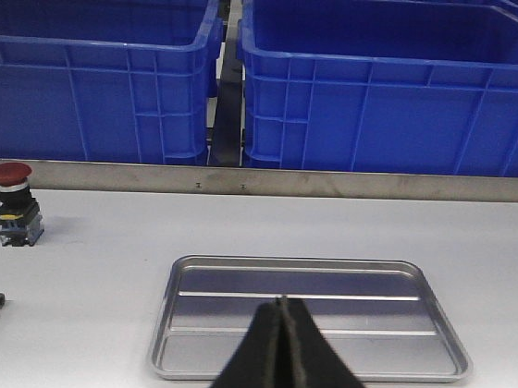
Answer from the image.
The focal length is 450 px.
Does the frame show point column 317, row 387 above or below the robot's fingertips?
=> In the frame, point column 317, row 387 is below the robot's fingertips.
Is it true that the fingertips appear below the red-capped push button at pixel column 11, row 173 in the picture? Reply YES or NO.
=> YES.
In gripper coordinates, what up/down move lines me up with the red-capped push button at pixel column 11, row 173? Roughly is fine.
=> Shift 2 inches down.
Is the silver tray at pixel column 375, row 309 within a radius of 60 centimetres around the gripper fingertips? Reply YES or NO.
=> YES.
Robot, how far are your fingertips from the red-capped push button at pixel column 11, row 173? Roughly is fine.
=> The gap is 16 inches.
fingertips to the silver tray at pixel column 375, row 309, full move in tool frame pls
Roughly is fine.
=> You'd move 3 inches right, 6 inches down and 10 inches forward.
